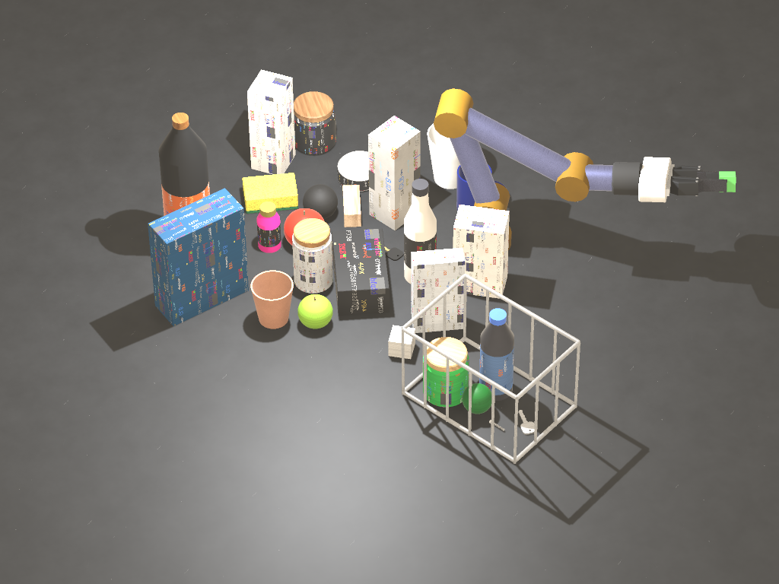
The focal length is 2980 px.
Is the ball located at column 478, row 398 in excess of 9 metres from the lens? (yes/no)
=> no
Please tell me the depth of the surface at column 294, row 139 as seen from the camera.
=> The camera is 5.75 metres from the surface at column 294, row 139.
does the bottle located at column 497, row 353 exceed 10 metres in distance from the camera
(yes/no)
=> no
Depth estimate for the box located at column 198, row 256, please.
=> Close to 5.38 metres.
Is it more than 3 metres from the camera to the surface at column 30, row 353? (yes/no)
=> yes
Calculate the distance from the surface at column 28, row 78 to the box located at column 198, row 256.
=> About 0.77 metres.
how far away is the surface at column 447, row 369 from the camera in this shot
=> That's 5.19 metres.
